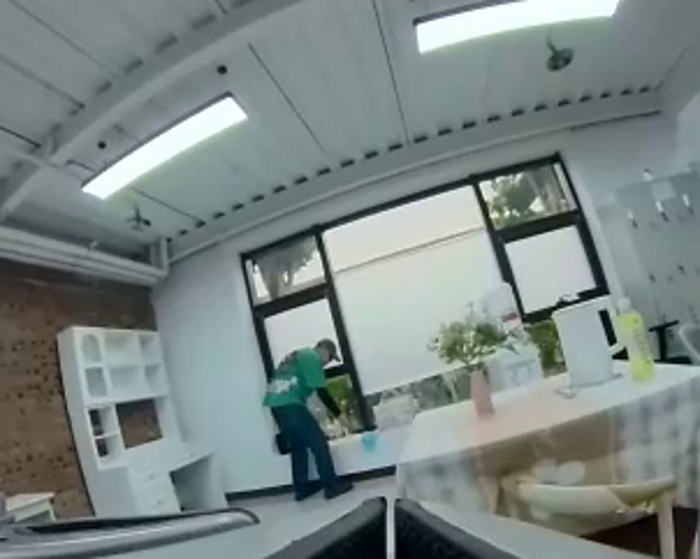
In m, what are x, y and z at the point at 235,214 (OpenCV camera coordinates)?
(-1.222, -0.702, 3.734)

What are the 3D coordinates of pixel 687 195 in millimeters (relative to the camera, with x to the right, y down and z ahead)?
(2732, -809, 2137)

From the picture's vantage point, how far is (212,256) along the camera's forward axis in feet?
12.454

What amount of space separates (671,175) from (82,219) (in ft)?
16.827

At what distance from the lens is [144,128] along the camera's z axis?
225.9 cm

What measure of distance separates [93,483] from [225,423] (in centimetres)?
138.3

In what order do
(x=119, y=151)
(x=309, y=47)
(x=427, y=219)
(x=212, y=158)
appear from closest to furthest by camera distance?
1. (x=309, y=47)
2. (x=119, y=151)
3. (x=212, y=158)
4. (x=427, y=219)

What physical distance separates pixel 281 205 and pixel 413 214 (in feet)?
4.403

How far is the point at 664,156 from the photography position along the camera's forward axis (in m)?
2.636

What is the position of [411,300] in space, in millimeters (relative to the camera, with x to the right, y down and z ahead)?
(603, 200, 3408)

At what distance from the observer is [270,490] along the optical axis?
121.08 inches

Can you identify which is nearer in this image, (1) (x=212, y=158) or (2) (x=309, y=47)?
(2) (x=309, y=47)

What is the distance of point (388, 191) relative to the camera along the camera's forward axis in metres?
3.549

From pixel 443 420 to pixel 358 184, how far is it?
9.125ft

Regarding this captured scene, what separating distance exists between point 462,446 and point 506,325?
437 mm

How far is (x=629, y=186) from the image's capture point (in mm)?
2316

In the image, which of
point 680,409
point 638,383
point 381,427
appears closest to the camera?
point 680,409

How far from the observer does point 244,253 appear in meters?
3.923

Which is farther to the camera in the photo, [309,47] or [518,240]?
[518,240]

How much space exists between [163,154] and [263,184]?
1449 millimetres

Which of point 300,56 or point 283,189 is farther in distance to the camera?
point 283,189

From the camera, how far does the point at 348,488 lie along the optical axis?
2.701m

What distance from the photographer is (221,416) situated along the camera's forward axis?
133.16 inches
